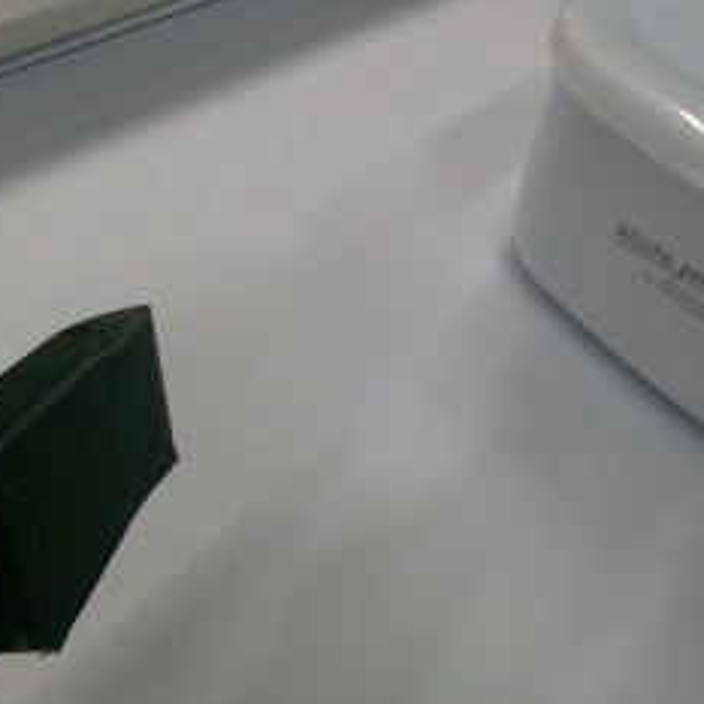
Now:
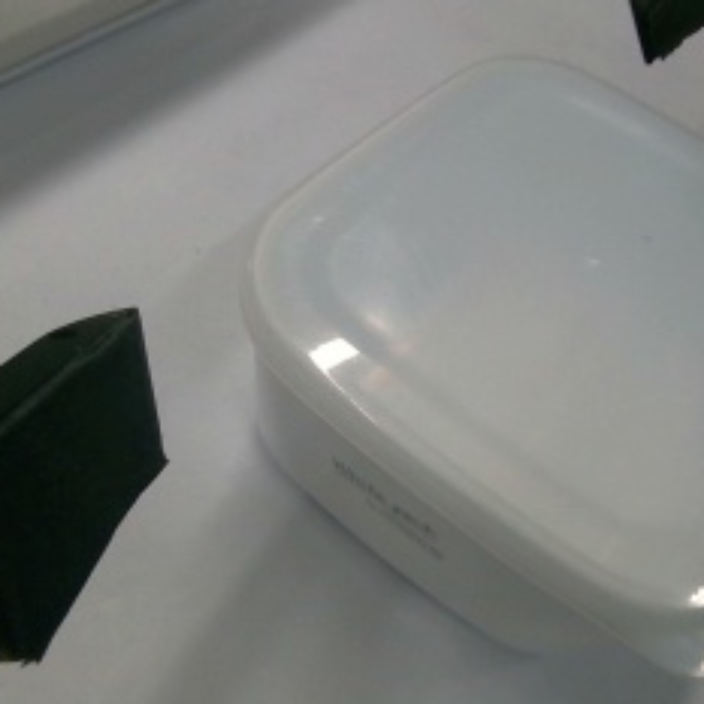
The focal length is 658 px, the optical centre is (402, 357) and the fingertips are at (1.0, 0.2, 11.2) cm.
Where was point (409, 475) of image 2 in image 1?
out of view
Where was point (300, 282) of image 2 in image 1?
[617, 30]
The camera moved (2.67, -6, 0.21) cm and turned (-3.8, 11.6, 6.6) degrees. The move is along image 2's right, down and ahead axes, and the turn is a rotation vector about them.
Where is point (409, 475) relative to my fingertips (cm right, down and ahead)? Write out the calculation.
In image 1: out of view, so can't triangulate
Depth ≈ 11.2 cm
Right of the camera = (x - centre x) * depth / focal length = (409 - 402) * 11.2 / 658 = 0.1 cm
Down from the camera = (y - centre y) * depth / focal length = (475 - 357) * 11.2 / 658 = 2.0 cm
From the fingertips = (right, down, depth) - fingertips = (0.1, 2.0, 11.2) - (1.0, 0.2, 11.2) = (-0.9, 1.8, 0.0) cm
Between the fingers? maybe
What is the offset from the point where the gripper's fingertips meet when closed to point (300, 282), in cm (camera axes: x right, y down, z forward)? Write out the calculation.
In image 1: (617, 30)
Lens distortion: small
With the camera's turn undone = (617, 30) rotated by (3.8, -11.6, -6.6) degrees = (442, -27)
Parallax in y = -27 - 282 = -309 px
Pixels from centre = -27 - 357 = -384 px
Depth = (focal length * move down - pixels from centre * move ahead) / parallax = (658 * (-6) - (-384) * 0.21) / (-309) = (-3948 - (-80.64)) / (-309) = -3867.36 / (-309) = 12.5 cm
Right of the camera = (x - centre x) * depth / focal length = (300 - 402) * 12.5 / 658 = -1.9 cm
Down from the camera = (y - centre y) * depth / focal length = (282 - 357) * 12.5 / 658 = -1.4 cm
From the fingertips = (right, down, depth) - fingertips = (-1.9, -1.4, 12.5) - (1.0, 0.2, 11.2) = (-2.9, -1.6, 1.3) cm
Between the fingers? no
